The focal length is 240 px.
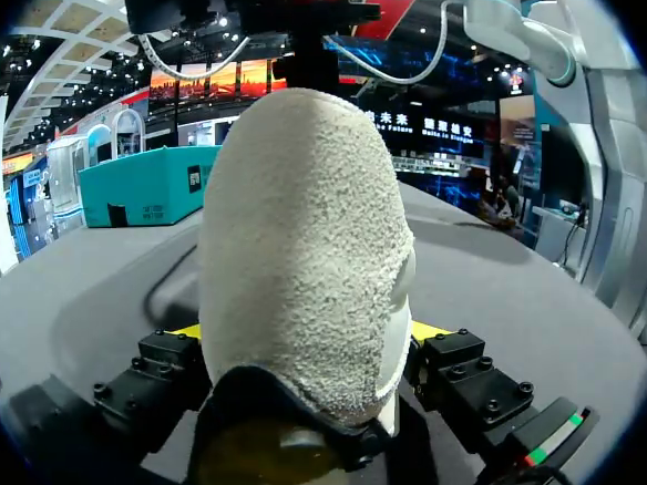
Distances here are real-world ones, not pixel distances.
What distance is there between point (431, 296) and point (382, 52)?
2815 mm

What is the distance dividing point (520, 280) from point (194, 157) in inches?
23.25

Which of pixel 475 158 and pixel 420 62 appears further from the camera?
pixel 475 158

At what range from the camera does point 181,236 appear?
0.31m

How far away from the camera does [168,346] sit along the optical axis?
0.202ft

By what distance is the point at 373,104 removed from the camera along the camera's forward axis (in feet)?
7.02

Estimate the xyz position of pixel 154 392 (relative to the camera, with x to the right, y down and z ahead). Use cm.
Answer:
(-4.5, 4.0, 4.0)

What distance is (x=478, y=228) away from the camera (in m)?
0.37

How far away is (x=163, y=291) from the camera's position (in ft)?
0.59

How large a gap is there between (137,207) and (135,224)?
3.7cm

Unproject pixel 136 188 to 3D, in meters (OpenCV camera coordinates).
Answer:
(-0.347, -0.098, 0.326)

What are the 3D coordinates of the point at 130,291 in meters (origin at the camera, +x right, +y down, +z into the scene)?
(-0.191, 0.050, 0.170)

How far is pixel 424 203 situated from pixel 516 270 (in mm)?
357

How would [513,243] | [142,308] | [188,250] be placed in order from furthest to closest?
1. [513,243]
2. [188,250]
3. [142,308]

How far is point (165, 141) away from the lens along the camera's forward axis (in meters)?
3.82

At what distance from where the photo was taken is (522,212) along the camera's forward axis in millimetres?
2365

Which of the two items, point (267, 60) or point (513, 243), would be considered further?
point (267, 60)

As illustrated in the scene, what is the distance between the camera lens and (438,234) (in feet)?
1.10

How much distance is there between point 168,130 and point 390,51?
4.45m

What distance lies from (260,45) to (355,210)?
5360mm

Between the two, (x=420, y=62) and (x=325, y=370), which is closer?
(x=325, y=370)

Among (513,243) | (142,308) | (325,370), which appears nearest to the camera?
(325,370)

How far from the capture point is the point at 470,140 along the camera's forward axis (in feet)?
7.65
